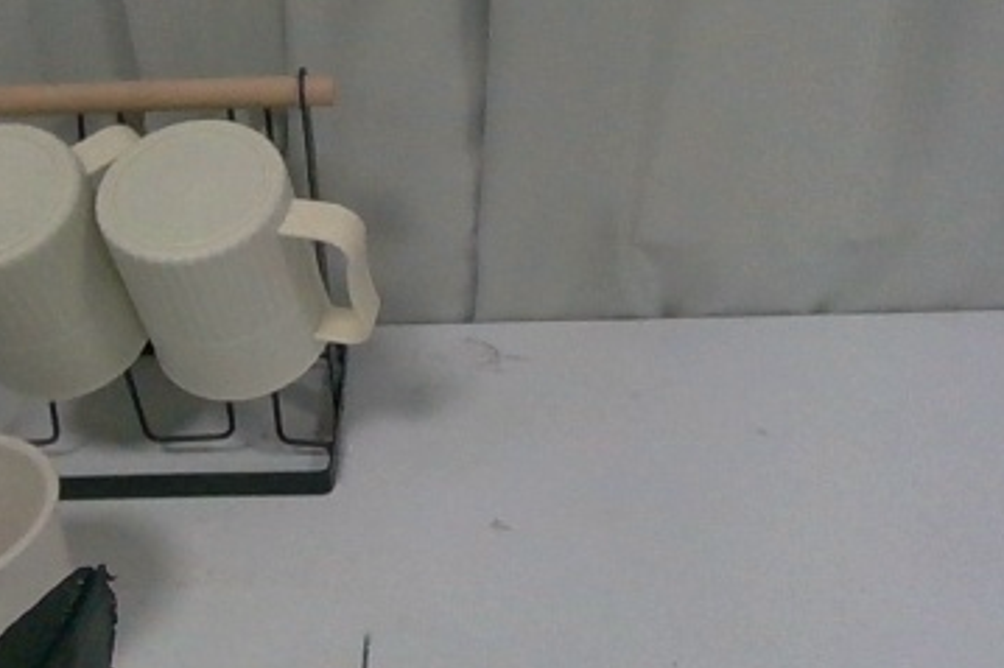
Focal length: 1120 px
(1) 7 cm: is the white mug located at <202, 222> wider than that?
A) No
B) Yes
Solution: B
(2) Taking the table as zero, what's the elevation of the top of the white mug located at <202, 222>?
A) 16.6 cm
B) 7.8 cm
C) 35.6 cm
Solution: A
